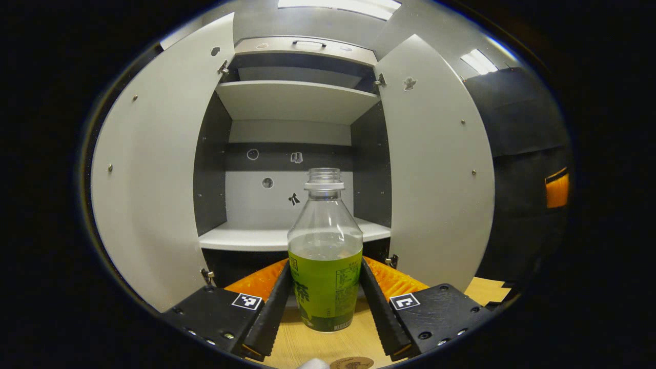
Which is at a greater distance from the camera, the surface at (400, 234) or the surface at (225, 208)?
The surface at (225, 208).
Estimate the distance between the camera and the surface at (278, 191).
Around 55.7 cm.
Estimate the distance between the camera and the surface at (206, 218).
Around 32.8 cm.
